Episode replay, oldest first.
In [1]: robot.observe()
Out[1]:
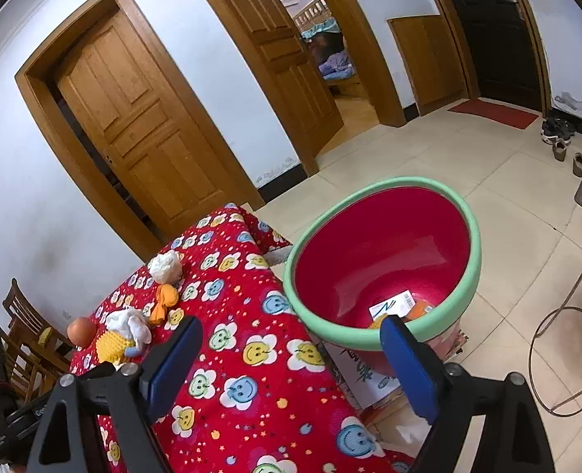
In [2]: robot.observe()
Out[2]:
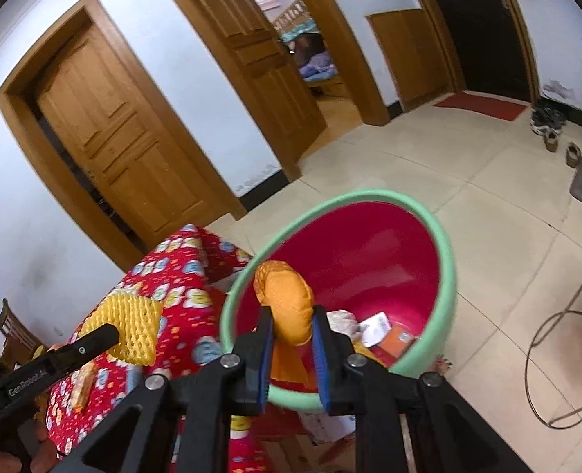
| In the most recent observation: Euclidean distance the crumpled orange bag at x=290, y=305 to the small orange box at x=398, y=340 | 0.30 m |
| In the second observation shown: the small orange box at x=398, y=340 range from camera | 0.33 m |
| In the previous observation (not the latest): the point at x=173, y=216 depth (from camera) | 1.87 m |
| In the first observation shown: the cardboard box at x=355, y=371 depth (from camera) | 0.41 m |
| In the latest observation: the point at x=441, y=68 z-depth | 1.61 m |
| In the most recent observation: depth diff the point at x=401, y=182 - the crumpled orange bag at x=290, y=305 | 1.05 m |
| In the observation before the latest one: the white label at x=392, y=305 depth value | 0.44 m |
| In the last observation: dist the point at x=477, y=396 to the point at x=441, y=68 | 2.47 m |
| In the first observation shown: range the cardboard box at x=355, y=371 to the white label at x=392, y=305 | 0.14 m |
